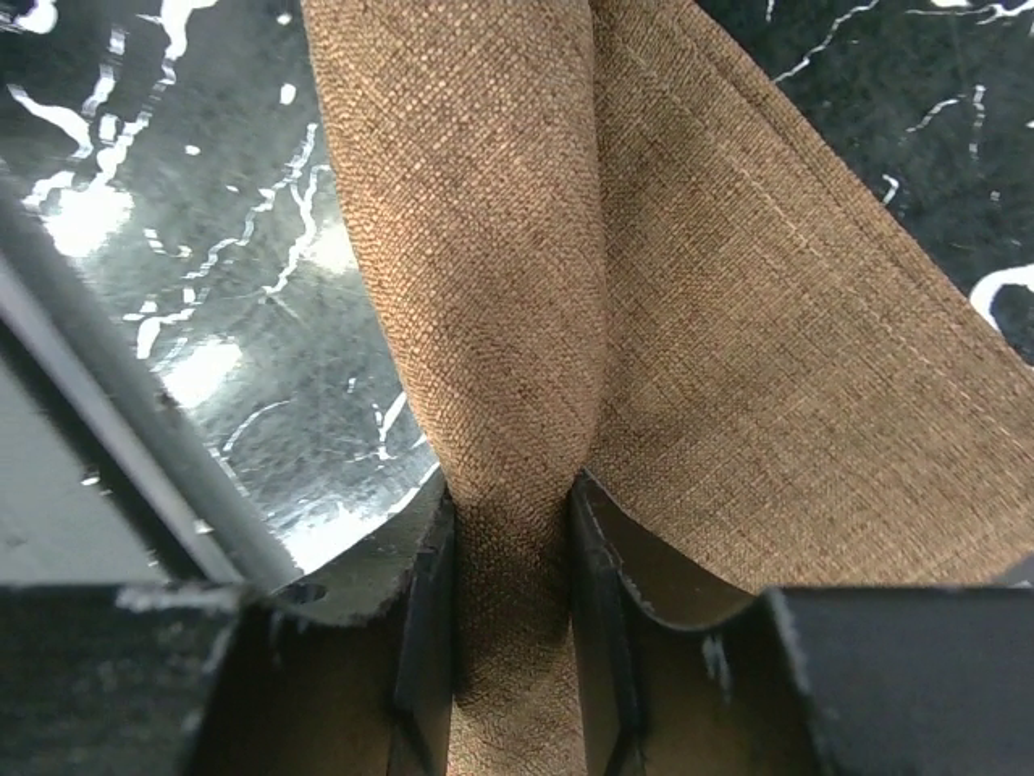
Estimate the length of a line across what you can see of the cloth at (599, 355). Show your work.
Actual size: about 10.5 cm
Edge pixels: (409, 393), (949, 287)
Size in pixels = sqrt((949 - 409)^2 + (393 - 287)^2) = 550 px
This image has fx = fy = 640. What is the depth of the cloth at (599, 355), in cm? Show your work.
Depth = focal length * actual size / size in pixels = 640 * 10.5 / 550 = 12.2 cm
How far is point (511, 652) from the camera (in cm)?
12.2
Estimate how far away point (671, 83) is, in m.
0.120
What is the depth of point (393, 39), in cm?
10.0
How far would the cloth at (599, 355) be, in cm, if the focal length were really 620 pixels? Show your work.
Depth = focal length * actual size / size in pixels = 620 * 10.5 / 550 = 11.8 cm
